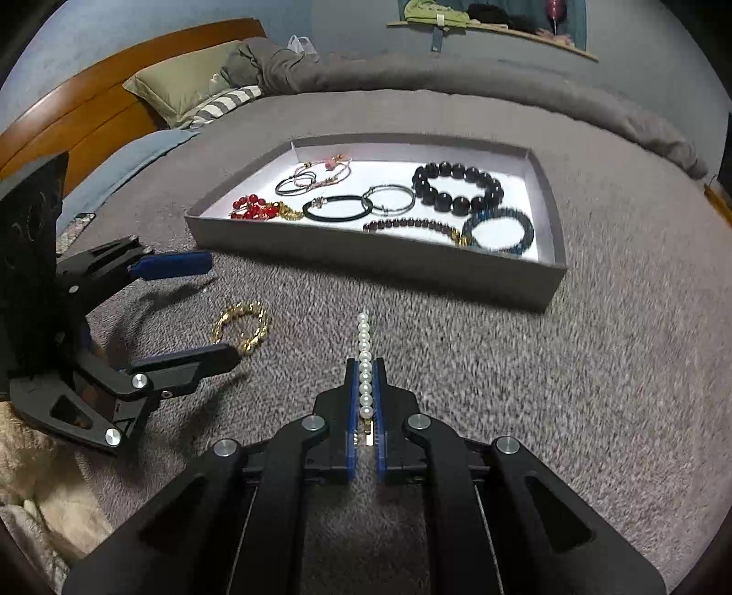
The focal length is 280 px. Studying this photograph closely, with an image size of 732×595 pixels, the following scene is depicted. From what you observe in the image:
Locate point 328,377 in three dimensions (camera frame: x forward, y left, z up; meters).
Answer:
(0.131, 0.016, -0.037)

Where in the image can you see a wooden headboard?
(69, 124)

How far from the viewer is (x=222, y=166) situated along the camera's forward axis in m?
0.387

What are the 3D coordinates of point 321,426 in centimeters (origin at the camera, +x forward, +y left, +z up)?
(7.7, 1.2, -3.8)

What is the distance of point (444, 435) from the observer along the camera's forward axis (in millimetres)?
73

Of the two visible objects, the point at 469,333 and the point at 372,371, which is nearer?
the point at 372,371

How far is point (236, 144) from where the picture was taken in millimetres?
469

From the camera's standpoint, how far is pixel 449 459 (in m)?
0.063

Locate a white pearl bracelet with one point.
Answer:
[364,343]

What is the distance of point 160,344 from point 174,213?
243mm

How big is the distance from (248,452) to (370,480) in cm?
6.0

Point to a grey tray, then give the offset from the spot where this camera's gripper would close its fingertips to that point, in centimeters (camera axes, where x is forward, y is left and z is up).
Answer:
(366,256), offset (3.3, -0.1, 6.1)

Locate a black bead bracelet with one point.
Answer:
[458, 188]

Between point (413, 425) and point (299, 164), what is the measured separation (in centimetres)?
35.0

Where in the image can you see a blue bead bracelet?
[499,229]

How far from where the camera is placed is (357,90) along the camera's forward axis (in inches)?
26.87

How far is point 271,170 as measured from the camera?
1.001 ft

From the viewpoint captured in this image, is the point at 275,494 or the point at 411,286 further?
the point at 411,286

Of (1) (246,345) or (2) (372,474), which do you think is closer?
(2) (372,474)

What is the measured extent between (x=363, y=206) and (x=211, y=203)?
152 mm

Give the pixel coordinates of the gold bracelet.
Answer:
(243, 325)

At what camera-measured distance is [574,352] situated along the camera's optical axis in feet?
0.378

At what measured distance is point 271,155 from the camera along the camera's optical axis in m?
0.299
